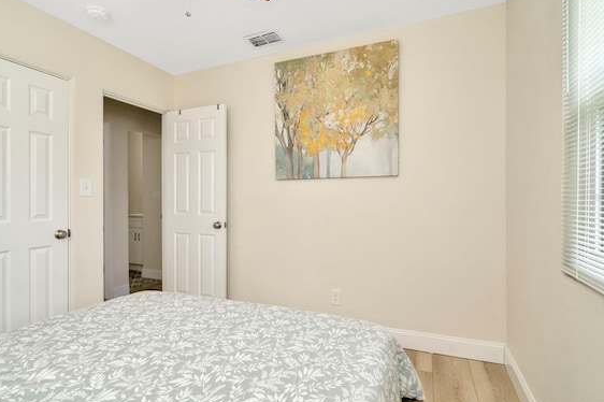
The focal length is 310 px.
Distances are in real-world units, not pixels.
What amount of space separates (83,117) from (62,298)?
138 cm

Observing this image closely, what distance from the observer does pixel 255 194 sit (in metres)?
2.88

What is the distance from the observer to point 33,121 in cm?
200

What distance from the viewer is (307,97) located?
2628 millimetres

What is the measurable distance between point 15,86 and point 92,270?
1417mm

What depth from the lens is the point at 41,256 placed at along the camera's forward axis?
206 centimetres

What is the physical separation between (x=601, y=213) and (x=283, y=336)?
120 centimetres

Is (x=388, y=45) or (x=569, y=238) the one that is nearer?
(x=569, y=238)

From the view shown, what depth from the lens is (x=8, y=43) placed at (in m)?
1.87

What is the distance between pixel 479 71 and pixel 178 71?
108 inches

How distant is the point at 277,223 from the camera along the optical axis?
280cm

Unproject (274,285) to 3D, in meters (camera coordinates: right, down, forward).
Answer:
(-0.26, 0.77, 2.81)

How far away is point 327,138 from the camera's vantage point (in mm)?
2576

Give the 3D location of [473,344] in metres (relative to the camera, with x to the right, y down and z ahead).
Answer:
(1.21, 1.02, 2.26)

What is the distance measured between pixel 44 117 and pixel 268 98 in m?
1.72

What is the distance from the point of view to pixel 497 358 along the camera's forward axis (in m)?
2.20

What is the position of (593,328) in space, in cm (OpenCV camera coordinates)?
(95, 42, 107)

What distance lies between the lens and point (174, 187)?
9.99 ft

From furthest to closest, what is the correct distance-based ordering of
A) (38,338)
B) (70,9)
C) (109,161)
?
1. (109,161)
2. (70,9)
3. (38,338)

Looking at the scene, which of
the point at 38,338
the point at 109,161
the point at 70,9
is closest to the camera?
the point at 38,338

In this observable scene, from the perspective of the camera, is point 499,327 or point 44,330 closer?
point 44,330

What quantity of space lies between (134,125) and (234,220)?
6.60 feet

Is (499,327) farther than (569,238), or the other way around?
(499,327)
